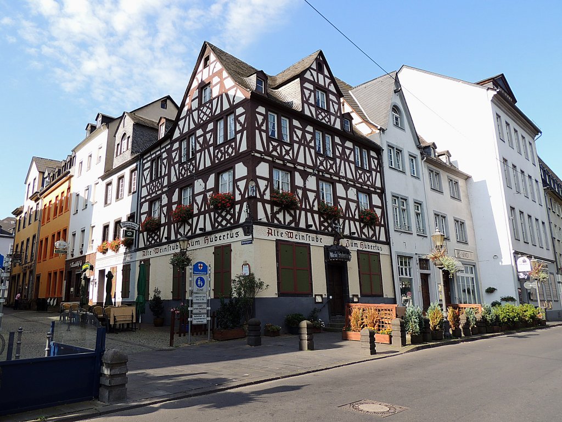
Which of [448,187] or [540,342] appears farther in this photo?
[448,187]

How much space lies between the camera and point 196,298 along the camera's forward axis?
552 inches

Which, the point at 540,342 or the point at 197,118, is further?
the point at 197,118

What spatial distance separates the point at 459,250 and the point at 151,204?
63.4ft

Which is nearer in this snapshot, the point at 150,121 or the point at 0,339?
the point at 0,339

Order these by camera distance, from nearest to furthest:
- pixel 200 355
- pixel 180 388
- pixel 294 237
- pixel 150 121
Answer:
1. pixel 180 388
2. pixel 200 355
3. pixel 294 237
4. pixel 150 121

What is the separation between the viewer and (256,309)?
52.9ft

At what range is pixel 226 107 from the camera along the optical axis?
1958 cm

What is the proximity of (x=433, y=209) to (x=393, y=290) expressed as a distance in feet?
23.8

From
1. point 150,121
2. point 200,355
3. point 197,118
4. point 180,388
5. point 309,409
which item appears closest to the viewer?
point 309,409

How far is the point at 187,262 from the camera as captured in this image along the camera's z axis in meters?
17.5

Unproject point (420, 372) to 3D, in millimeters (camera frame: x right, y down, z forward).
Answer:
(2871, 3322, 8992)

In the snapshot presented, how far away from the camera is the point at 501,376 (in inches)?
335

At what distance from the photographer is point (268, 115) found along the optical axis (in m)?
18.8

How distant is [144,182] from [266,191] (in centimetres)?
1026

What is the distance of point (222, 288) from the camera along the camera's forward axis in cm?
1761

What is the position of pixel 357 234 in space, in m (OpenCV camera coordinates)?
(3.69, 1.16, 21.27)

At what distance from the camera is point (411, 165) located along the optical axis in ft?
86.7

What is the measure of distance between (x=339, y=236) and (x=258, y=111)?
6.55 meters

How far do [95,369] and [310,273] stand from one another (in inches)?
480

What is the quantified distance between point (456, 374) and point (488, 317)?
36.1 ft

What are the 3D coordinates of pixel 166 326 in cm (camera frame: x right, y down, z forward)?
(-528, 531, 2009)

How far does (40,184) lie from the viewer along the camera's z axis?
42.4 m
